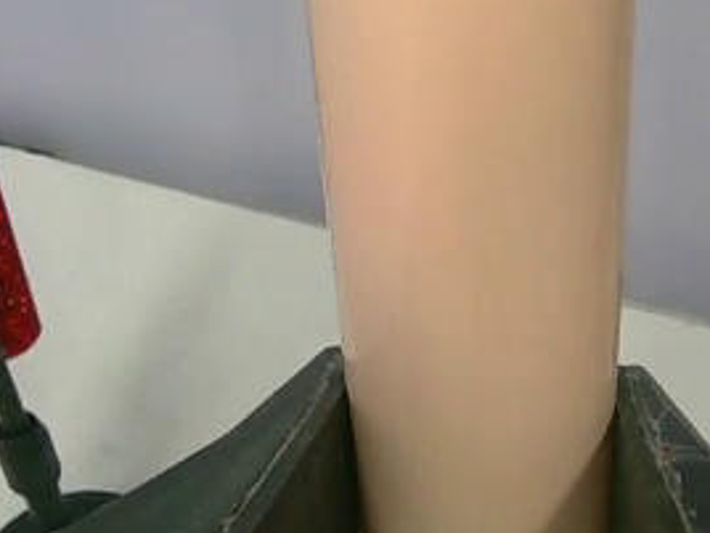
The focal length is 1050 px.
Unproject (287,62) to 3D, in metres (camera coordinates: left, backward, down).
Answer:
(0.048, -0.785, -0.151)

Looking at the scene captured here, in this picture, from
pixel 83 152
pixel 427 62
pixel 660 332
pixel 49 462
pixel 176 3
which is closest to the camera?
pixel 427 62

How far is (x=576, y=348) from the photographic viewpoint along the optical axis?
0.112 m

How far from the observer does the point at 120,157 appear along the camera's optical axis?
908mm

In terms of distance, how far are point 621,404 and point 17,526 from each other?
56.1cm

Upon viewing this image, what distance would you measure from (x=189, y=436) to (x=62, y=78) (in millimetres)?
342

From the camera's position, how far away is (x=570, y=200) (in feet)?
0.341

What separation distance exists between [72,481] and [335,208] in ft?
1.918

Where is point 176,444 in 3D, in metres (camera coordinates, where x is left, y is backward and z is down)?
(0.109, -0.677, 0.111)

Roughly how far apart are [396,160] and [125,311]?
0.674m

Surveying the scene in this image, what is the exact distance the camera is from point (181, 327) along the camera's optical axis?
746 millimetres

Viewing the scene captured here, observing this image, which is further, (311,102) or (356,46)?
(311,102)

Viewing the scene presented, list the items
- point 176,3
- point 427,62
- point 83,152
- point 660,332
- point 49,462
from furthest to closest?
point 83,152
point 176,3
point 660,332
point 49,462
point 427,62

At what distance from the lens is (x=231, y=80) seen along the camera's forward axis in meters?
0.814

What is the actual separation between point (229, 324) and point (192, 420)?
0.083 m

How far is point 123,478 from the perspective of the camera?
0.660 meters

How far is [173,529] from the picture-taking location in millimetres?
88

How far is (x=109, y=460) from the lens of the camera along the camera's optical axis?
670 millimetres

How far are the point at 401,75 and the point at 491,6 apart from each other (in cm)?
1.1

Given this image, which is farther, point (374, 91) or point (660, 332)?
point (660, 332)

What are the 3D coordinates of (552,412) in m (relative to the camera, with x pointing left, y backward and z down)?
(-0.022, -0.114, 0.016)

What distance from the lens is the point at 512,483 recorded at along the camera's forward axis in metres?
0.117
